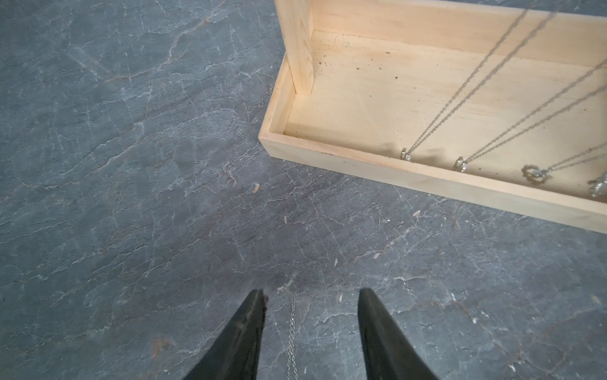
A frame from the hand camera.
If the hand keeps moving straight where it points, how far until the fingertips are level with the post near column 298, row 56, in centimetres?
13.1 centimetres
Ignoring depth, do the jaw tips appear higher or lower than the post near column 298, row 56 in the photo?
lower
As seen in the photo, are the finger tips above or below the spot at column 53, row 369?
above
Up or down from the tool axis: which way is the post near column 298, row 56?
up
